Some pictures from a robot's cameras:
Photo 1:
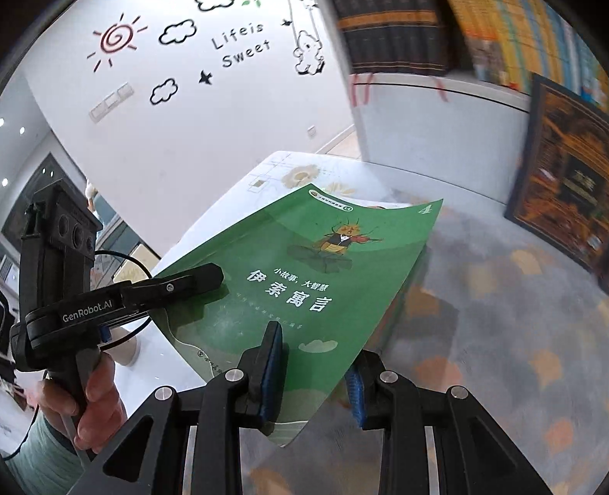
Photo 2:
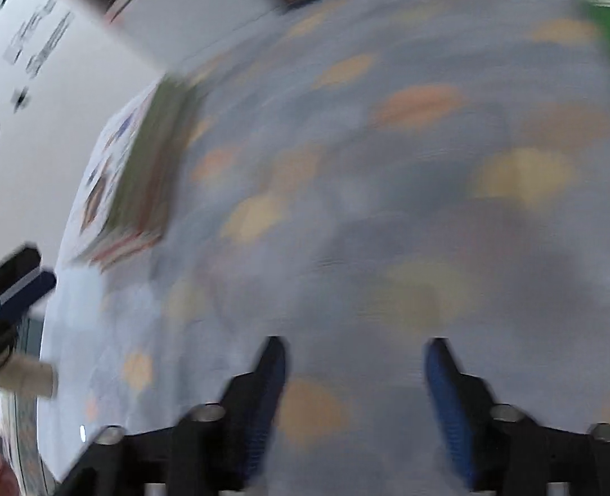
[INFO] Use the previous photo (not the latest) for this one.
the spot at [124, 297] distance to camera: 4.1 inches.
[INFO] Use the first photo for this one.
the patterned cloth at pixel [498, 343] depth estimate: 6.8 inches.
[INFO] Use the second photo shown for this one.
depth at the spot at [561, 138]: 5.8 inches.
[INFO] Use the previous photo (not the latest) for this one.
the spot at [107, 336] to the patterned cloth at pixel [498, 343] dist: 15.0 inches.
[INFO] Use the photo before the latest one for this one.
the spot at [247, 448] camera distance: 7.1 inches.
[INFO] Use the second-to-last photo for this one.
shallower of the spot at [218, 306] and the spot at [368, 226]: The spot at [218, 306].
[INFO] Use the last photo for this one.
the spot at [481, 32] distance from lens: 8.0 inches.
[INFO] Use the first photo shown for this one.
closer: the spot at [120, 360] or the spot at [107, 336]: The spot at [107, 336].
